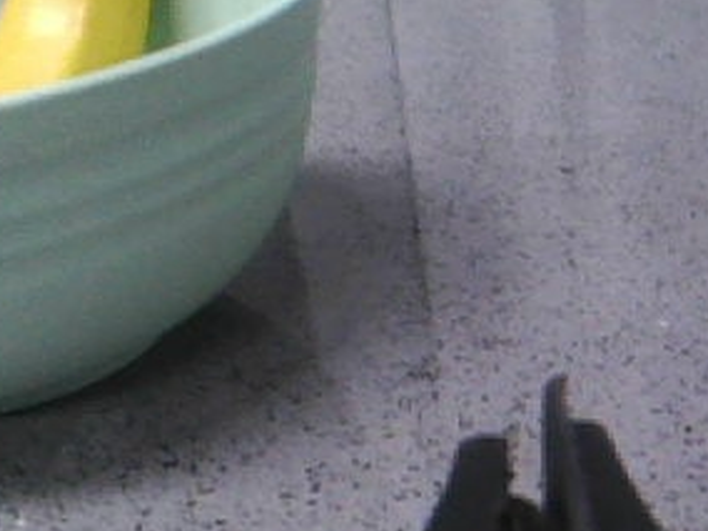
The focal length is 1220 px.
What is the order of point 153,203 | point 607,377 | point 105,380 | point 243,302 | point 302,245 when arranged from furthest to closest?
point 302,245
point 243,302
point 105,380
point 607,377
point 153,203

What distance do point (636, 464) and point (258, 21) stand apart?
128mm

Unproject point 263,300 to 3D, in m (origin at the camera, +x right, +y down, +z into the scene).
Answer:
(-0.025, 0.010, 0.355)

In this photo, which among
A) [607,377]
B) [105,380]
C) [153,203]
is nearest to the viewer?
[153,203]

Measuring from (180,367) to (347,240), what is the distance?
0.077 metres

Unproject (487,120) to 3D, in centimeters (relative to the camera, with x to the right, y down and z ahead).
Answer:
(5.0, -5.5, 46.0)

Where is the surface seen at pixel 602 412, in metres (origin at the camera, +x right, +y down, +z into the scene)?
(0.058, 0.035, 0.286)

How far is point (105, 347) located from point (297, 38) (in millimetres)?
84

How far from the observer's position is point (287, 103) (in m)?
0.297

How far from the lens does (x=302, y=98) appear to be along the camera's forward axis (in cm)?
31.0

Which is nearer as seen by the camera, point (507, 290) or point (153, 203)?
point (153, 203)

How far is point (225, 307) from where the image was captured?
35.4cm

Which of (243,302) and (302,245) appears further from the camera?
(302,245)

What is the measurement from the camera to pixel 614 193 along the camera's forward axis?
391mm

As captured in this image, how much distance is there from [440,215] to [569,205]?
0.137ft

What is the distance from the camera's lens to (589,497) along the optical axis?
9.7 cm

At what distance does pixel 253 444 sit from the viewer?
0.293 m

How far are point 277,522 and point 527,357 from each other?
0.079 m

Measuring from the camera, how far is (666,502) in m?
0.254

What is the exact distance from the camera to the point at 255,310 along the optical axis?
35.1 cm

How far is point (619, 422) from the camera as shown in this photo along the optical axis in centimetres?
28.1

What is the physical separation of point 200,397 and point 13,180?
87mm

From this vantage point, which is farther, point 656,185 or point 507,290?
point 656,185
